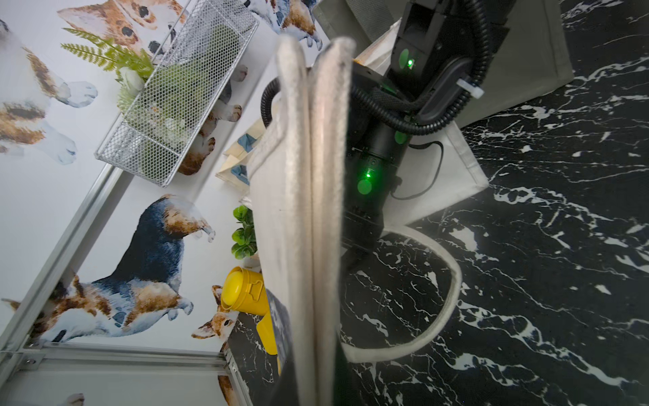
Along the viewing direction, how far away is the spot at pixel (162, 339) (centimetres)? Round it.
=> Maybe 57 cm.
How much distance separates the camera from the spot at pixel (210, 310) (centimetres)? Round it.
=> It's 63 cm away.
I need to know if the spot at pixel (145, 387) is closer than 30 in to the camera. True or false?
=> true
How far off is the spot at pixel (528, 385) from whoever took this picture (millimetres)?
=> Around 238 mm.
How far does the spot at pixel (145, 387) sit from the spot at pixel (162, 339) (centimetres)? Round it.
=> My estimate is 10 cm.
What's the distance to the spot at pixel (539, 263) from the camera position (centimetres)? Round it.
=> Estimated at 27 cm.
